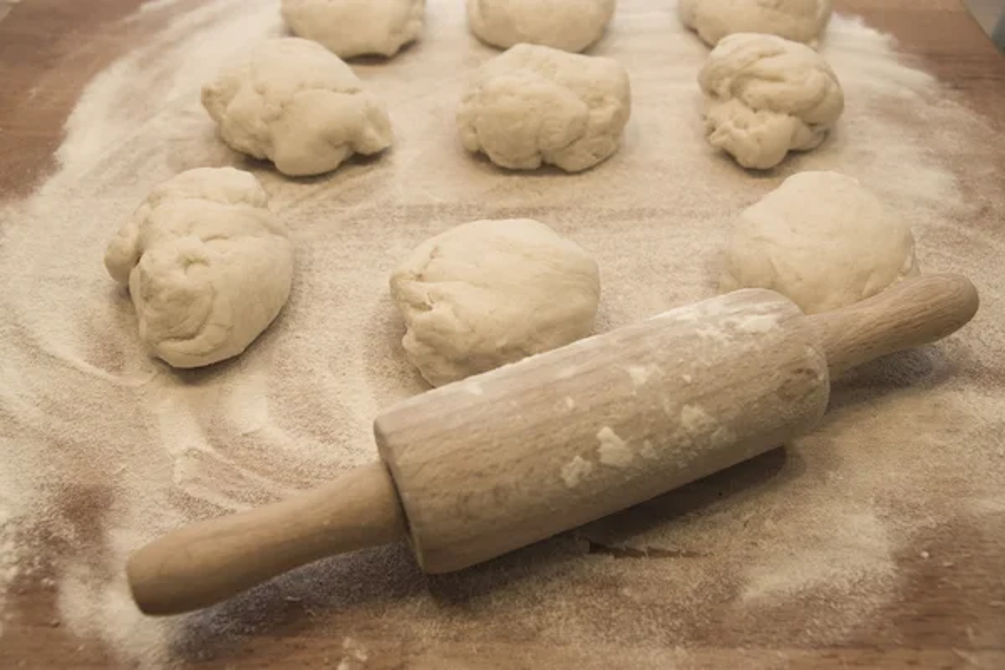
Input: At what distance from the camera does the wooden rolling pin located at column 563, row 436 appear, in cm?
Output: Its depth is about 51.4 centimeters.
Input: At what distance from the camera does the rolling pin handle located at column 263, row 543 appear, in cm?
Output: Its depth is about 50.2 centimeters.
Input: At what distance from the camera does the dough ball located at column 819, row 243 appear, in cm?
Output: Its depth is about 62.7 centimeters.
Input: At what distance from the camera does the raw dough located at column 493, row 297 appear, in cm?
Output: Its depth is about 60.0 centimeters.
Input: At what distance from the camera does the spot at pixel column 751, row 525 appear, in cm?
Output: Its depth is about 56.9 centimeters.
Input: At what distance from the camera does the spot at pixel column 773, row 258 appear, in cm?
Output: Its depth is about 62.9 centimeters.
